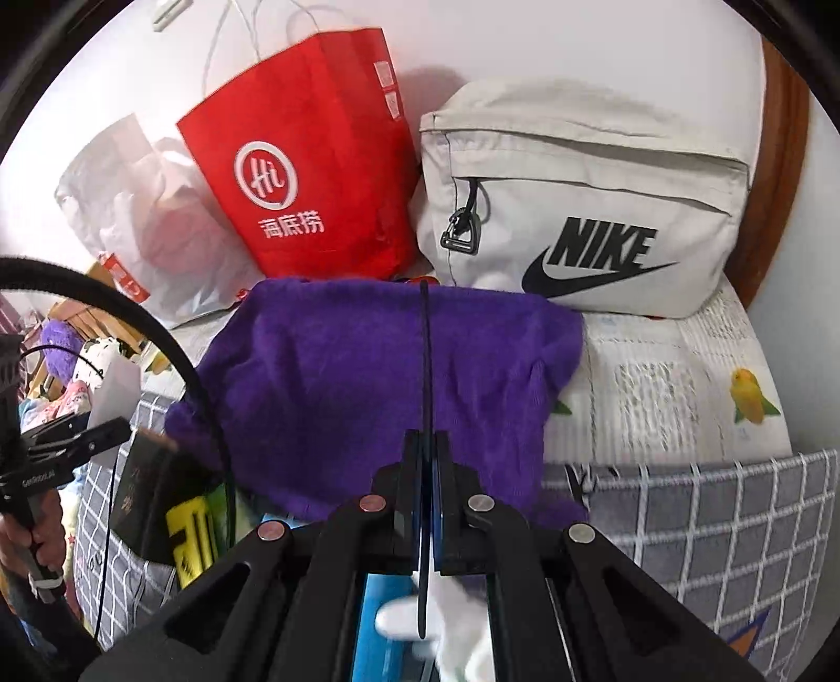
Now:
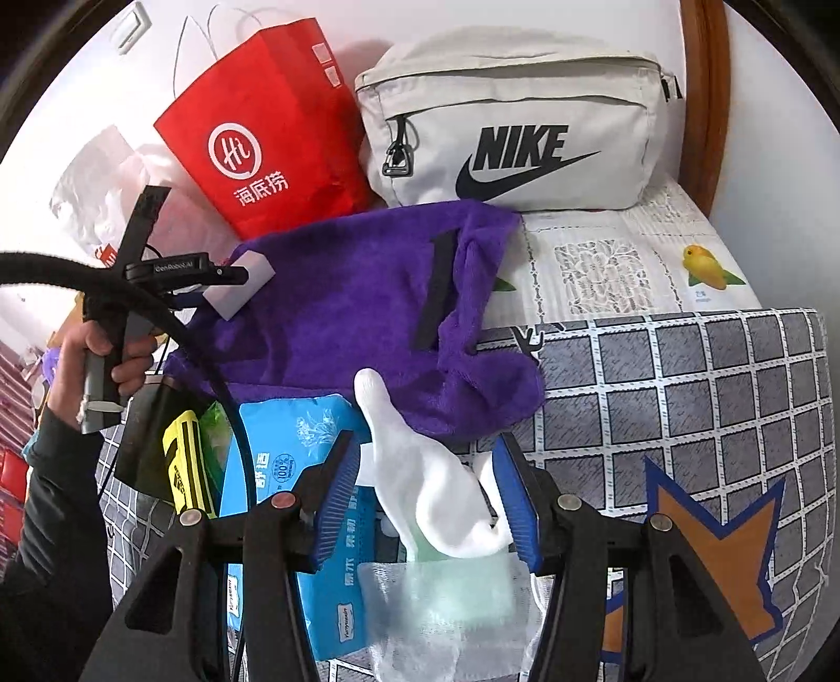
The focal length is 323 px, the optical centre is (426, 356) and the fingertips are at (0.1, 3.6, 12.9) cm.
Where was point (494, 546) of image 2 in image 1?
out of view
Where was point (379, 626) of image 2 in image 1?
out of view
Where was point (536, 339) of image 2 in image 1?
[589, 484]
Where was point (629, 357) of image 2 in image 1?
[671, 508]
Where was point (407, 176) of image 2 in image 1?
[470, 253]
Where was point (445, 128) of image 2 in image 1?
[526, 207]
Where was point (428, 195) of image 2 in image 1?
[488, 279]
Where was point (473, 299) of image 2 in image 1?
[532, 427]
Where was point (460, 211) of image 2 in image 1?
[525, 312]
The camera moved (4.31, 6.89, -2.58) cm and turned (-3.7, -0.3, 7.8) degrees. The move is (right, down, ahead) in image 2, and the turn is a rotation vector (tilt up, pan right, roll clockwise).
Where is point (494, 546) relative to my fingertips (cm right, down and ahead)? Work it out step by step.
Same point in image 1: out of view, so can't triangulate
Estimated depth ≈ 13.1 cm
Right of the camera ≈ 3.2 cm
Down from the camera ≈ 9.0 cm
From the fingertips = (right, down, depth) - fingertips = (3.2, 9.0, 13.1) - (0.1, 3.6, 12.9) = (3.1, 5.4, 0.2) cm
Would the fingertips close on that exact spot? no
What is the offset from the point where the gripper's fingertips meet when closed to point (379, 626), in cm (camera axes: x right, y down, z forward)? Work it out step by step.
Same point in image 1: out of view, so can't triangulate
Estimated depth ≈ 13.6 cm
Right of the camera ≈ -2.7 cm
Down from the camera ≈ 15.5 cm
From the fingertips = (right, down, depth) - fingertips = (-2.7, 15.5, 13.6) - (0.1, 3.6, 12.9) = (-2.8, 11.9, 0.7) cm
Would the fingertips close on that exact spot? no
